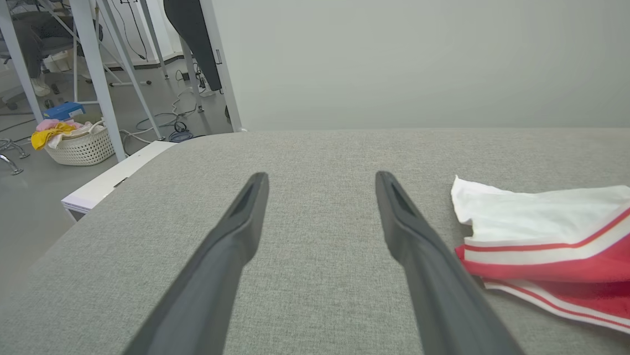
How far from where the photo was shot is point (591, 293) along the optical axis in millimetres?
187

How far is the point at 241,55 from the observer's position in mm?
633

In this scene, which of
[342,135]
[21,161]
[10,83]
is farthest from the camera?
[10,83]

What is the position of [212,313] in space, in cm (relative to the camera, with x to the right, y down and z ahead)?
(-2.3, 3.1, 6.2)

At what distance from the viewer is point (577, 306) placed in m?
0.184

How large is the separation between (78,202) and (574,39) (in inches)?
47.25

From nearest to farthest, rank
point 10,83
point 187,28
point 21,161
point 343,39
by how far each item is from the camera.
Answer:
point 343,39
point 187,28
point 21,161
point 10,83

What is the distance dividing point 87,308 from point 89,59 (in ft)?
3.171

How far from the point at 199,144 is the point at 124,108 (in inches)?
69.25

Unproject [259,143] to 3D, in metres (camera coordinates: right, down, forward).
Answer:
(-0.090, -0.056, 0.430)

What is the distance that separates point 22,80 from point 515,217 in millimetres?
1907

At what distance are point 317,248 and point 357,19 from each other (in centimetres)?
50.8

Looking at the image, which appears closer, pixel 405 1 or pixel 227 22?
pixel 405 1

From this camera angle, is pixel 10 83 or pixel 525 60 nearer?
pixel 525 60

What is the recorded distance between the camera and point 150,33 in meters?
2.313

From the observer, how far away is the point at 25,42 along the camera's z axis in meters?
1.548

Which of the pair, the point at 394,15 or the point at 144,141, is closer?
the point at 394,15

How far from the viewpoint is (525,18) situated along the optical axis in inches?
19.83

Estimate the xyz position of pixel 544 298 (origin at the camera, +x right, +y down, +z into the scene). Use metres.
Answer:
(0.162, 0.086, 0.190)

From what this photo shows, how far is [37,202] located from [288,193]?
125.4 cm

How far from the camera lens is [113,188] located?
69.6 cm

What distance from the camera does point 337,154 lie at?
370 millimetres

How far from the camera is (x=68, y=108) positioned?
4.126 feet
